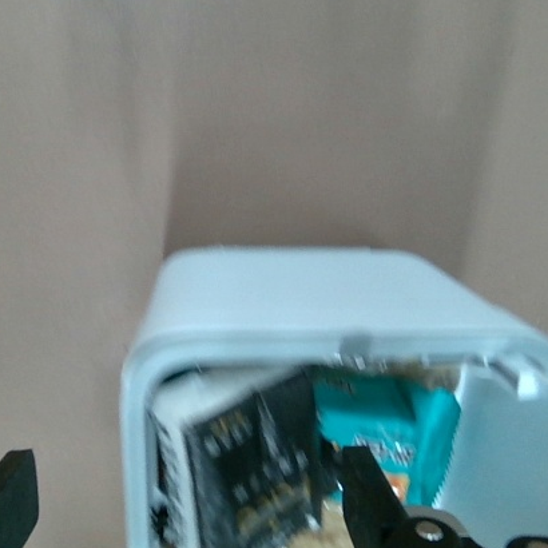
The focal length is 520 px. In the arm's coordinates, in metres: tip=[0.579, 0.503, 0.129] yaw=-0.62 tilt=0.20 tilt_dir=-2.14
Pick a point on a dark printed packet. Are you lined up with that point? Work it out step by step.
Dark printed packet: at (247, 480)
Where the gripper would land: (189, 456)
Gap right in the image ≈ 0.019 m
Gap up in the image ≈ -0.009 m
Image right, in the arm's axes = (cos(yaw), sin(yaw)) = (cos(-0.62), sin(-0.62)) = (0.814, -0.581)
Image up, in the arm's axes = (-sin(yaw), cos(yaw)) = (0.581, 0.814)
Move = gap right · image right + gap up · image up = 0.019 · (0.814, -0.581) + (-0.009) · (0.581, 0.814) = (0.010, -0.018) m
New position = tip + move = (0.579, 0.503) + (0.010, -0.018) = (0.589, 0.485) m
Length of the move = √(0.010² + (-0.018)²) = 0.021 m
Lined up (within 0.02 m)? 0.021 ≥ 0.02, so no
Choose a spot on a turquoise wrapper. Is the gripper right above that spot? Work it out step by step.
Turquoise wrapper: at (388, 433)
Where the gripper would land: (189, 456)
Gap right in the image ≈ 0.071 m
Gap up in the image ≈ -0.008 m (measured parallel to the ground, though from here the point appears above the landing spot)
Image right, in the arm's axes = (cos(yaw), sin(yaw)) = (cos(-0.62), sin(-0.62)) = (0.814, -0.581)
Image up, in the arm's axes = (-sin(yaw), cos(yaw)) = (0.581, 0.814)
Move = gap right · image right + gap up · image up = 0.071 · (0.814, -0.581) + (-0.008) · (0.581, 0.814) = (0.053, -0.048) m
New position = tip + move = (0.579, 0.503) + (0.053, -0.048) = (0.632, 0.455) m
Length of the move = √(0.053² + (-0.048)²) = 0.072 m
Lined up (within 0.02 m)? 0.072 ≥ 0.02, so no
